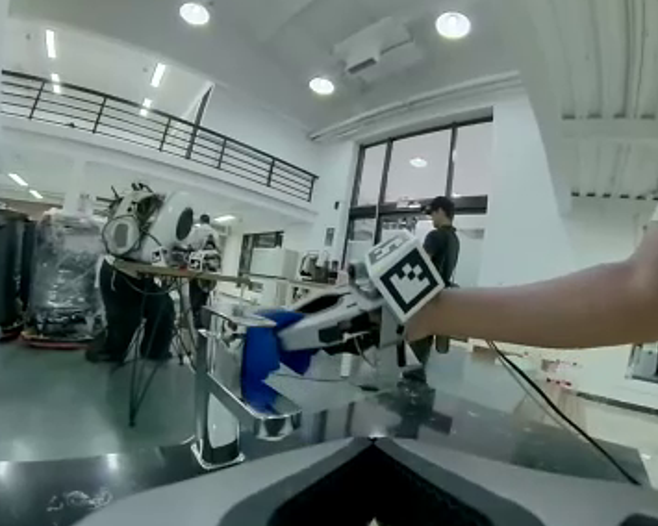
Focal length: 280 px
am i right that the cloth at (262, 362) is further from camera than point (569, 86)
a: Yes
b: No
b
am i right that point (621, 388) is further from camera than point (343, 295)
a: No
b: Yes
b
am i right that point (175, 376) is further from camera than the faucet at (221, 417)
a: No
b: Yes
b
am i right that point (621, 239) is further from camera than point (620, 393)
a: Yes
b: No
a
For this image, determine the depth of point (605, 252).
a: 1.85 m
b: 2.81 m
b
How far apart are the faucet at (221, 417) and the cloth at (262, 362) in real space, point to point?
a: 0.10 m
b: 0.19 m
a
